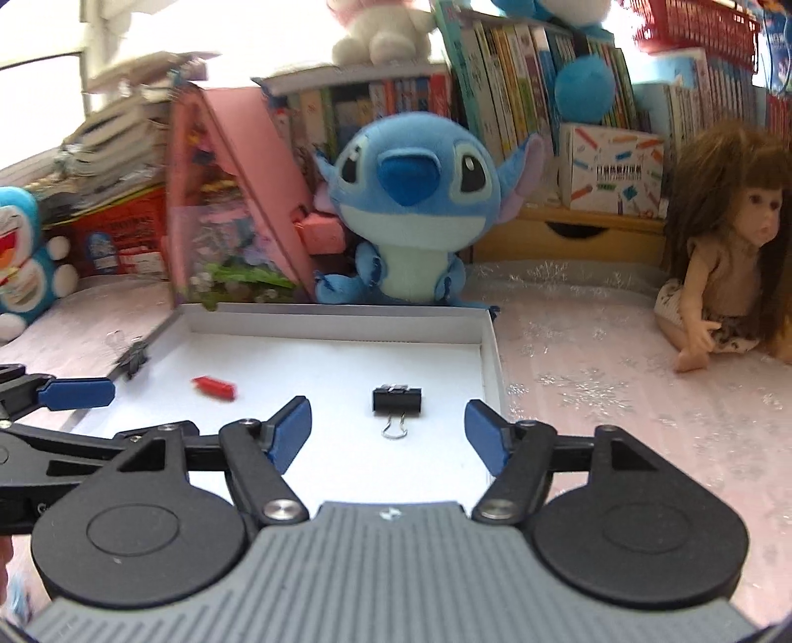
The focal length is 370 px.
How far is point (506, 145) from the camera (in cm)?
38.7
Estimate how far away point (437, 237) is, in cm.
29.1
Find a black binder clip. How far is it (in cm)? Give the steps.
Location: (400, 400)
Opposite edges: (397, 385), (397, 439)
Apparent size = 439 - 385 = 54 px
True size ~ 3.6 cm
Depth = focal length * true size / apparent size = 370 * 3.6 / 54 = 24.7 cm
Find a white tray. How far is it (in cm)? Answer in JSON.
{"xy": [331, 355], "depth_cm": 30.3}
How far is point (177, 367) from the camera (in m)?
0.294
